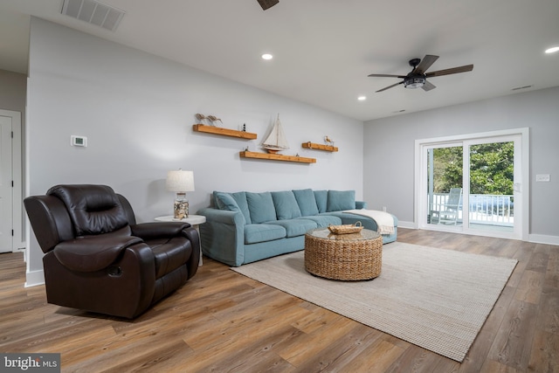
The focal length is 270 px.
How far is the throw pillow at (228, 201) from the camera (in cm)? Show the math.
Endpoints: (213, 192), (240, 211)
Real size ≈ 45.0 cm
Apparent size = sqrt((240 - 213)^2 + (211 - 192)^2) = 33 px
Depth = focal length * real size / apparent size = 270 * 45.0 / 33 = 368.2 cm
